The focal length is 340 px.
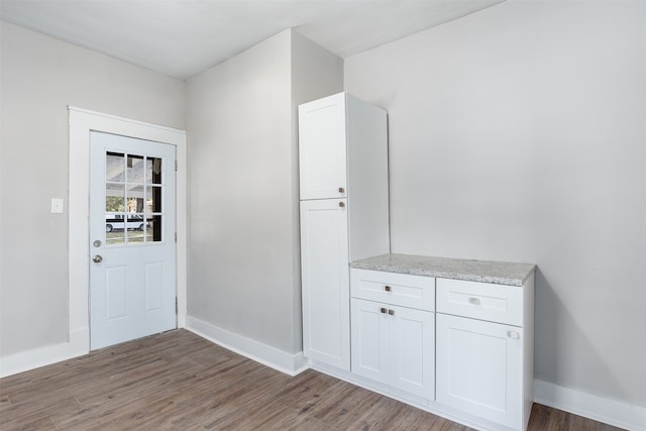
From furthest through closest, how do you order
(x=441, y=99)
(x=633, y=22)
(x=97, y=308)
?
1. (x=97, y=308)
2. (x=441, y=99)
3. (x=633, y=22)

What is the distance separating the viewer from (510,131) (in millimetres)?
2277

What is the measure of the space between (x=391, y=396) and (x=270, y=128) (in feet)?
7.12

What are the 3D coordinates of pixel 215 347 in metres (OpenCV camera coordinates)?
(-0.99, 1.21, 3.15)

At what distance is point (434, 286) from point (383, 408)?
2.76ft

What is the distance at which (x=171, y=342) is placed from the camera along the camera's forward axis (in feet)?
10.7

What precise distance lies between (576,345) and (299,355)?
72.4 inches

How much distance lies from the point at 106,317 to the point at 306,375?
1.95 m

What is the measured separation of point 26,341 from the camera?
269cm

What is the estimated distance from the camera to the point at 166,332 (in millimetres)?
3537

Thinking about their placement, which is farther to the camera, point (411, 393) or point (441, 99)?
point (441, 99)

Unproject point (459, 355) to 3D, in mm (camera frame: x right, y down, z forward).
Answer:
(769, 789, 1932)

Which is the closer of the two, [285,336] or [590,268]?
[590,268]

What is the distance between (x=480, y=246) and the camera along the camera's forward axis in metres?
2.39

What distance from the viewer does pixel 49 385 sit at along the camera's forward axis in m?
2.47

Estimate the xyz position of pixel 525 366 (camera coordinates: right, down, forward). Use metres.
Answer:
(1.06, 0.79, 1.80)

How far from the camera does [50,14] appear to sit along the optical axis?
2486 mm

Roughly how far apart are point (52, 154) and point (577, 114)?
3.82m

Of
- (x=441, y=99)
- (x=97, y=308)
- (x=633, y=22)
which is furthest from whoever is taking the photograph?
(x=97, y=308)

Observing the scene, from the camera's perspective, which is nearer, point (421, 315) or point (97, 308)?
point (421, 315)

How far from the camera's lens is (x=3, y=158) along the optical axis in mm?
2578

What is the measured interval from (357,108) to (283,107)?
604mm

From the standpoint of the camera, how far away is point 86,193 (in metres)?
3.01
